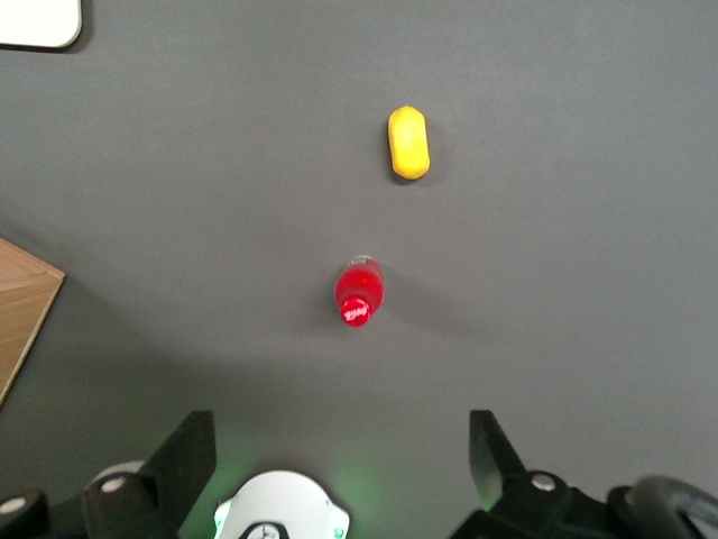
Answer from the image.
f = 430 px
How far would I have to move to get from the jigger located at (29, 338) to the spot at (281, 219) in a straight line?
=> This photo doesn't show any jigger.
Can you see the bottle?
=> yes
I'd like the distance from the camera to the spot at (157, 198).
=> The camera is 0.549 m from the spot at (157, 198).
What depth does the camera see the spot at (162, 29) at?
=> 0.516 m, roughly.
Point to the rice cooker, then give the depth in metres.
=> This photo doesn't show any rice cooker.
